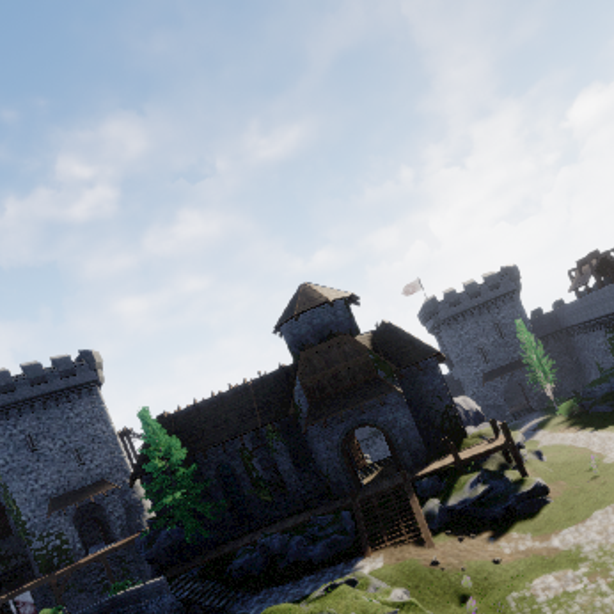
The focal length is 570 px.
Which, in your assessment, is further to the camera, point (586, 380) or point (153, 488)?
point (586, 380)

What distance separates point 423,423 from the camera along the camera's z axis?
3553cm

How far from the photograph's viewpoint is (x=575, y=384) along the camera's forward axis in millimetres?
67651

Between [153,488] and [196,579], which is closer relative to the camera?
[196,579]

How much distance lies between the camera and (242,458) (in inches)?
1439

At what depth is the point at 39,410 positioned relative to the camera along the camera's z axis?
49833 mm

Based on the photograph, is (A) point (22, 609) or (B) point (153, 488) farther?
(A) point (22, 609)

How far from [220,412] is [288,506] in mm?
7773

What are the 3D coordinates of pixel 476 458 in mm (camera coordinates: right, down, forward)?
(9229, 8360, 29433)

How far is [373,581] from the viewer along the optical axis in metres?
21.8

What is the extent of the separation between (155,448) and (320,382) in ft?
37.3

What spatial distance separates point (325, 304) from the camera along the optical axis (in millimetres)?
37912

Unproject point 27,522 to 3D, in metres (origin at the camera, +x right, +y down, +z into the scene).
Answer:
(-22.76, 17.91, 45.67)

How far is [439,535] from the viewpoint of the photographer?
25.8 metres

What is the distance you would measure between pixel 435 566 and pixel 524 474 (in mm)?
8814

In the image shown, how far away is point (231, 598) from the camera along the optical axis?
1082 inches

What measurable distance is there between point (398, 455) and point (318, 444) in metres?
4.80

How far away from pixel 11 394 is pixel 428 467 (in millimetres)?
36340

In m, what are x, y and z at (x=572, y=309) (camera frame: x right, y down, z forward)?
(29.88, 0.69, 62.67)

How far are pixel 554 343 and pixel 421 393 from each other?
4035 cm

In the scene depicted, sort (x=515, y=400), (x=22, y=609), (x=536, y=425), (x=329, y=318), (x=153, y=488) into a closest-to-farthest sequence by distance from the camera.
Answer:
(x=153, y=488) < (x=329, y=318) < (x=22, y=609) < (x=536, y=425) < (x=515, y=400)

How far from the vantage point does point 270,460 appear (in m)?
36.5

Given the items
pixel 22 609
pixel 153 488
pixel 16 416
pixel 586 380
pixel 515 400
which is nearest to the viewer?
pixel 153 488
